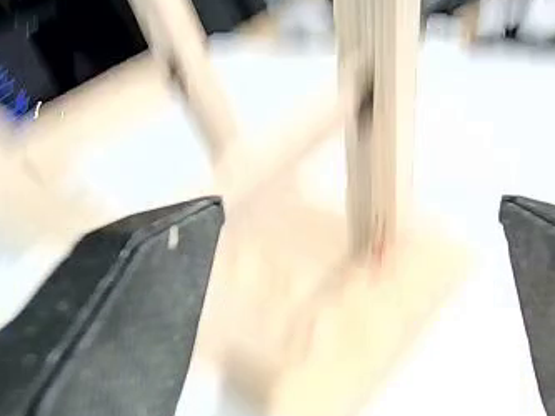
Operator: Distance of point [182, 300] from camera < 0.2 m? (yes/no)
Robot: Yes
Operator: Distance of point [330, 355] from camera < 0.2 m? (yes/no)
Robot: No
Operator: Distance of point [395, 396] from camera < 0.4 m? (yes/no)
Robot: Yes
Operator: Distance of point [325, 298] from camera < 0.13 m? (yes/no)
Robot: No
Operator: Distance of point [419, 323] from camera < 0.5 m? (yes/no)
Robot: Yes
